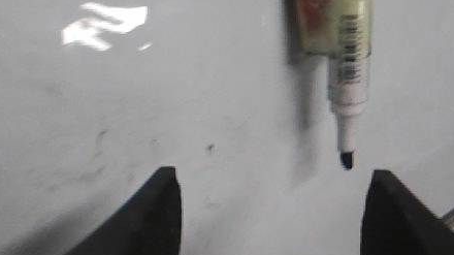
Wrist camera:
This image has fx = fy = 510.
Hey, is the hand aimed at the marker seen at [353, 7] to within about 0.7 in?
No
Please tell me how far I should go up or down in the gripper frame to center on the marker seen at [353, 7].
Up: 1.2 in
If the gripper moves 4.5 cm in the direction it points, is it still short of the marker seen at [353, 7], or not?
Yes
